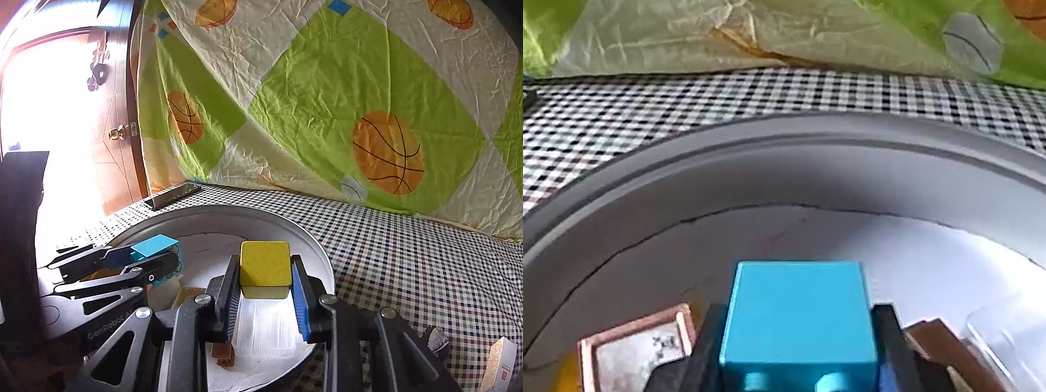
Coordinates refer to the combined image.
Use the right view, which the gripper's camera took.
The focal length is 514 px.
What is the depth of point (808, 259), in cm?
24.4
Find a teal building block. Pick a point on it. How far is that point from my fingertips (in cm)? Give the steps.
Where the fingertips would meet: at (797, 324), depth ~ 13.1 cm
Teal building block: at (796, 331), depth ~ 10.5 cm
Ahead = object depth - fingertip depth = 10.5 - 13.1 = -2.6 cm
Right of the fingertips ~ 0.0 cm
Down from the fingertips ~ -0.5 cm
Straight-line distance = sqrt(ahead**2 + right**2 + down**2) = sqrt((-2.6)**2 + 0.0**2 + (-0.5)**2) = 2.6 cm
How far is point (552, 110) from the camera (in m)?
0.393
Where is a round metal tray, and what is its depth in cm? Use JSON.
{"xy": [663, 198], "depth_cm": 22.8}
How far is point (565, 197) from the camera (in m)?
0.192
